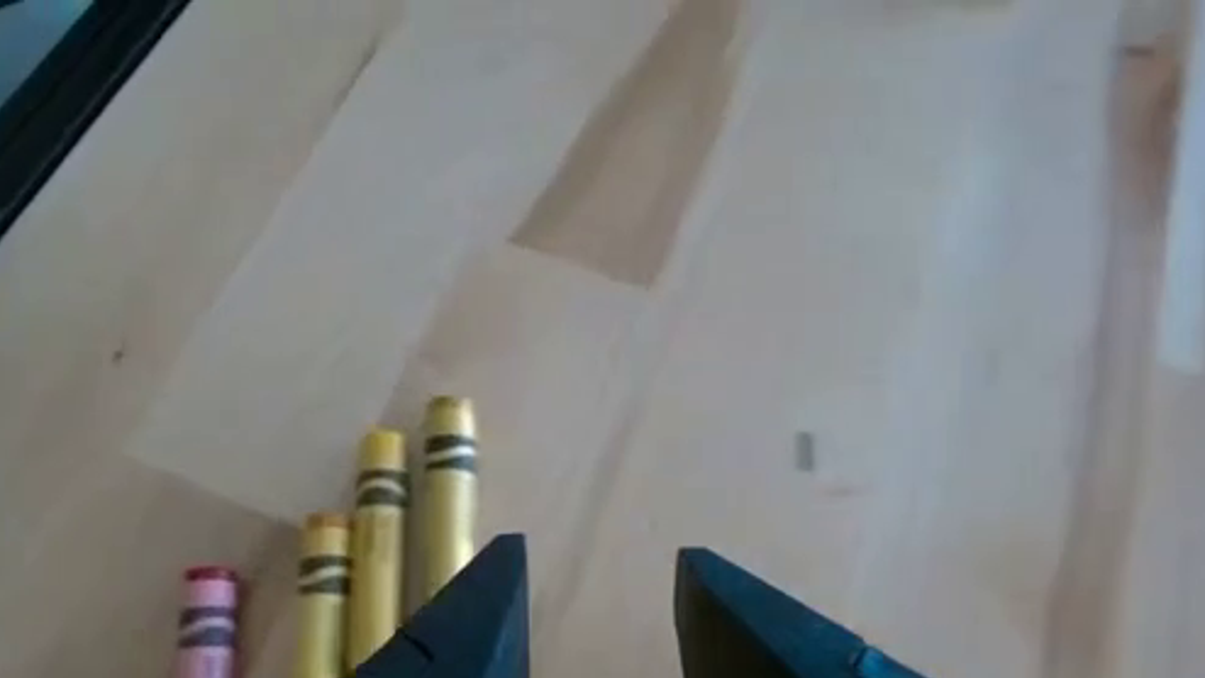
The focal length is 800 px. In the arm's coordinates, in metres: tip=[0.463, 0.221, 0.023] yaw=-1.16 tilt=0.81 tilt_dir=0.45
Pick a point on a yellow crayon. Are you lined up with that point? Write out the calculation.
Yellow crayon: pixel (381, 454)
Spot straight below the gripper: (615, 620)
Gap right in the picture ≈ -0.041 m
Gap up in the picture ≈ 0.028 m
Picture right, in the arm's axes = (cos(yaw), sin(yaw)) = (cos(-1.16), sin(-1.16)) = (0.399, -0.917)
Picture up, in the arm's axes = (-sin(yaw), cos(yaw)) = (0.917, 0.399)
Move = gap right × picture right + gap up × picture up = -0.041 × (0.399, -0.917) + 0.028 × (0.917, 0.399) = (0.009, 0.049) m
New position = tip + move = (0.463, 0.221) + (0.009, 0.049) = (0.472, 0.270) m
Distance to move = √(0.009² + 0.049²) = 0.050 m
Lined up (within 0.02 m)? 0.050 ≥ 0.02, so no
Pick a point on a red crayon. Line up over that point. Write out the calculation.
Red crayon: pixel (203, 662)
Spot straight below the gripper: (615, 620)
Gap right in the picture ≈ -0.066 m
Gap up in the picture ≈ -0.008 m
Picture right, in the arm's axes = (cos(yaw), sin(yaw)) = (cos(-1.16), sin(-1.16)) = (0.399, -0.917)
Picture up, in the arm's axes = (-sin(yaw), cos(yaw)) = (0.917, 0.399)
Move = gap right × picture right + gap up × picture up = -0.066 × (0.399, -0.917) + (-0.008) × (0.917, 0.399) = (-0.034, 0.057) m
New position = tip + move = (0.463, 0.221) + (-0.034, 0.057) = (0.429, 0.278) m
Distance to move = √((-0.034)² + 0.057²) = 0.066 m
Already lined up (within 0.02 m)? 0.066 ≥ 0.02, so no
